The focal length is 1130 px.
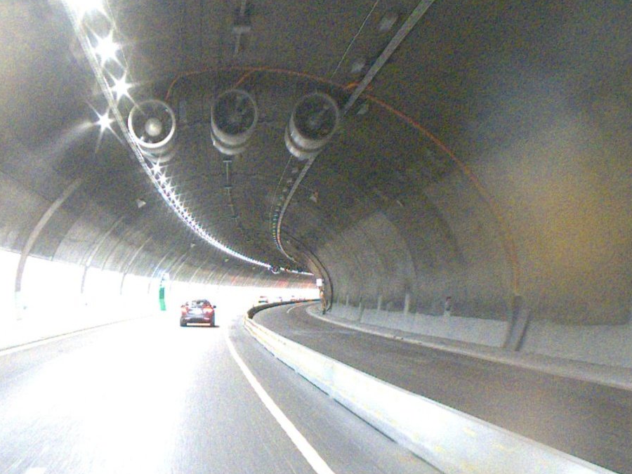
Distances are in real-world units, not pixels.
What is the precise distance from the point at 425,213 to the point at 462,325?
4944mm

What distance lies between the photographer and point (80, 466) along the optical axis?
389 inches

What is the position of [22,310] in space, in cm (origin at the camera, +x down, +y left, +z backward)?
(277, 1166, -4421)

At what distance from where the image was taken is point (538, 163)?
29.5 meters

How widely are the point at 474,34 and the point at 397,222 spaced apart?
2662cm

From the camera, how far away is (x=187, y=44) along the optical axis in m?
30.8

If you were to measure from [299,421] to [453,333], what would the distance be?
29.2 meters

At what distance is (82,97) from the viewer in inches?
1260

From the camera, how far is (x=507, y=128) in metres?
29.6

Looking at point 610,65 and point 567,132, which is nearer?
point 610,65

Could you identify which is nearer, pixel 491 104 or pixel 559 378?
pixel 559 378

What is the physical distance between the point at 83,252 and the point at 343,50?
32.3 m

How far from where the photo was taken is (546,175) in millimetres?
29627

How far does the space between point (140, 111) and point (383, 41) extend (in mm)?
9681

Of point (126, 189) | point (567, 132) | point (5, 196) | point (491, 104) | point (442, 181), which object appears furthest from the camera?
point (126, 189)

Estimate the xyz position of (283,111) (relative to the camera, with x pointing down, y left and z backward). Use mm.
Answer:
(-4379, 1222, -41886)

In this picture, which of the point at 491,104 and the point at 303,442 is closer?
the point at 303,442

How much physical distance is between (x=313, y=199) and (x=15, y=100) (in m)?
36.4

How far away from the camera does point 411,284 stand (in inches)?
2132

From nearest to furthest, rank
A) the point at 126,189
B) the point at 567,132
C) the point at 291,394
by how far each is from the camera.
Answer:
the point at 291,394
the point at 567,132
the point at 126,189

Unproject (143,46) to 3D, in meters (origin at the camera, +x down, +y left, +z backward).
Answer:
(-4.74, 4.50, -29.56)

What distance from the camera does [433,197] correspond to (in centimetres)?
4153

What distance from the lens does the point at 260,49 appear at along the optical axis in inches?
1265
